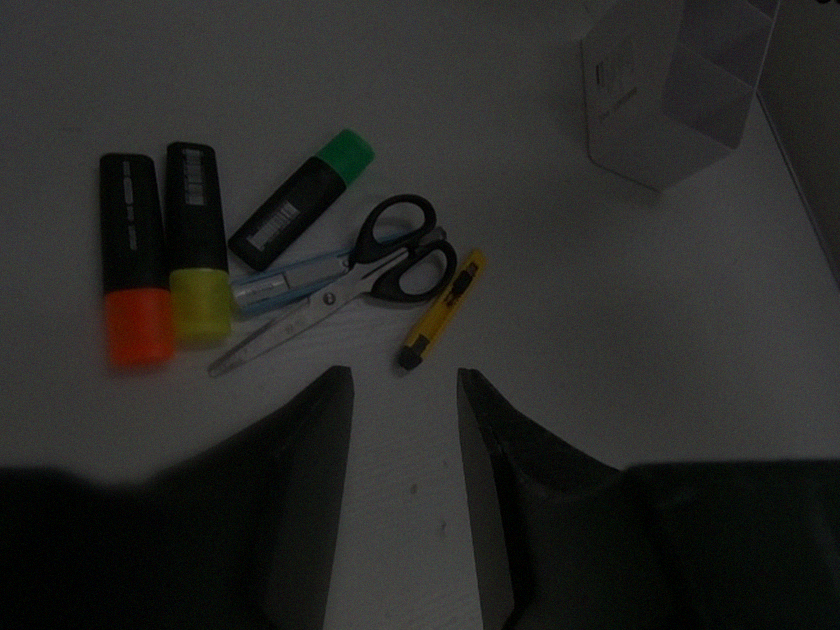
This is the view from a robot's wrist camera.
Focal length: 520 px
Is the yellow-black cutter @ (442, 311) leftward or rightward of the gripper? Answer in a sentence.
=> Relative to the gripper, the yellow-black cutter @ (442, 311) is on the right.
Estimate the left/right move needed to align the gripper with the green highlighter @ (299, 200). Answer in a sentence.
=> I need to move sideways to line up with the green highlighter @ (299, 200), and the move is 0.062 m to the left.
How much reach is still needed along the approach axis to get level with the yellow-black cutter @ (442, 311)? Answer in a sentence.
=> Projected onto the approach axis, the distance from the fingertips to the yellow-black cutter @ (442, 311) comes to 0.122 m.
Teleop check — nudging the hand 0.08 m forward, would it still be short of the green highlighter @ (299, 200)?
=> yes
